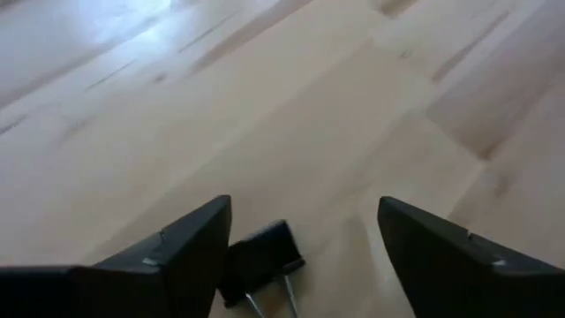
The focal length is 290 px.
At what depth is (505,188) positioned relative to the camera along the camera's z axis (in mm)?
129

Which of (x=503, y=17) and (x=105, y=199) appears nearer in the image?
(x=105, y=199)

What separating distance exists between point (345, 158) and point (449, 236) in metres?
0.064

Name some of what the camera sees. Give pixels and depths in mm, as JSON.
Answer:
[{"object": "small black binder clip", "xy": [260, 260], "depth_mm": 106}]

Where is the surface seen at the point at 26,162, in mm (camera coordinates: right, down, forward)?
(-111, 1, 122)

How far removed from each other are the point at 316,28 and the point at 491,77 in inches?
3.98

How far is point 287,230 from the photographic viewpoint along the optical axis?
112mm

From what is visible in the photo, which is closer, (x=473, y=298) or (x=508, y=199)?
(x=473, y=298)

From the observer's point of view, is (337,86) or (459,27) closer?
(337,86)

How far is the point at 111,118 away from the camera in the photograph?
13.3 cm

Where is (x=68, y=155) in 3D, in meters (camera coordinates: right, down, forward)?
(-0.095, -0.003, 0.124)

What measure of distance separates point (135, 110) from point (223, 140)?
1.80 inches

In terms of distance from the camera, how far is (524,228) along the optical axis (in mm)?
122

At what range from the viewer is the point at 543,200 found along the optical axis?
0.128 meters

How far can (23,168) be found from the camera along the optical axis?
0.396 ft

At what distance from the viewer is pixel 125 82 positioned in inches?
5.58

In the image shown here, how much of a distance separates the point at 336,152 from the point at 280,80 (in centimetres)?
4.8

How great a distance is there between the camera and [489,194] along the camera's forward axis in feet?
0.419
